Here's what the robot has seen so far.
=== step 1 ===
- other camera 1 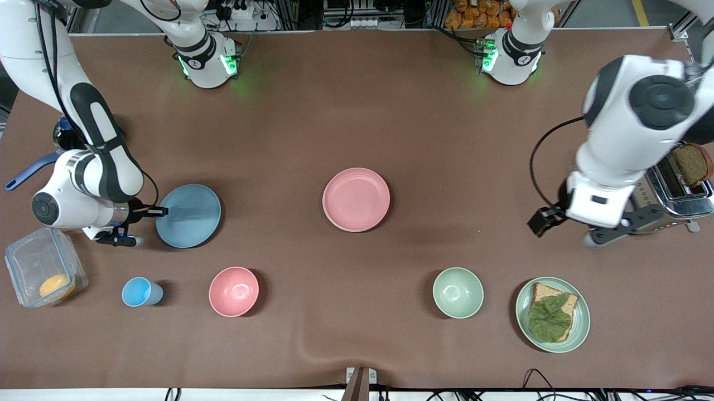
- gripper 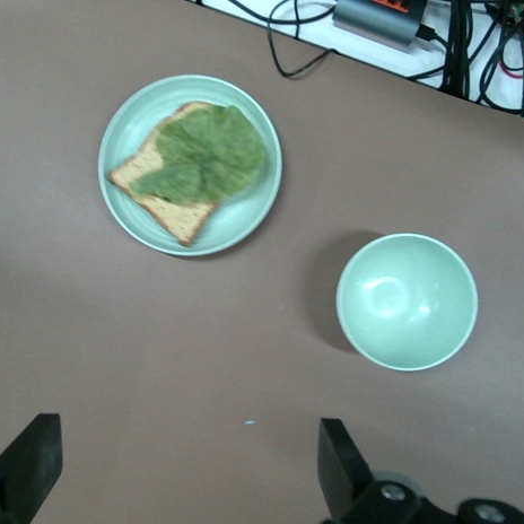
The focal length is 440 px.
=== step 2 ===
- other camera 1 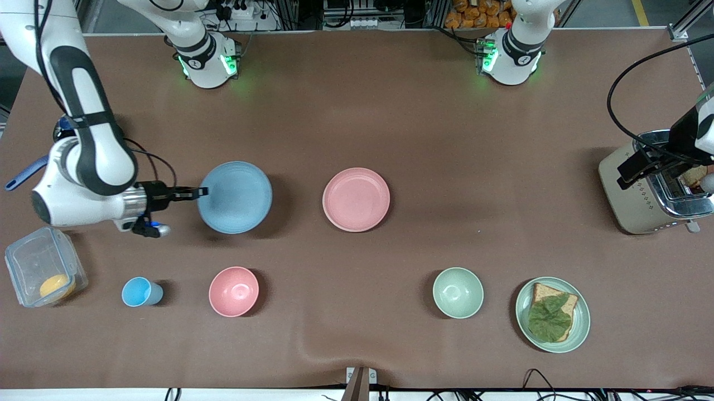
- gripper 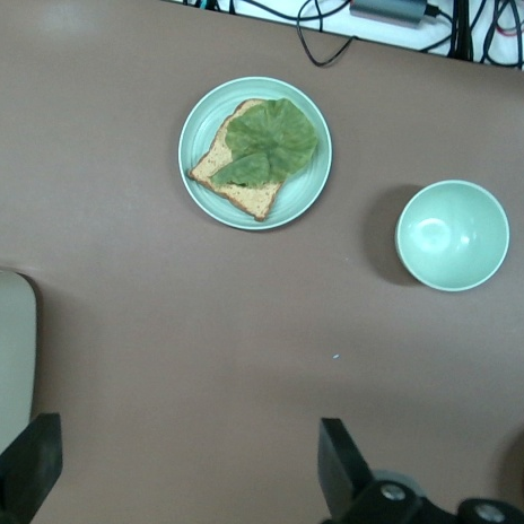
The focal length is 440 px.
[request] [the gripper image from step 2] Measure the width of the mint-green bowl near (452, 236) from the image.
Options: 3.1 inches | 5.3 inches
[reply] 5.3 inches
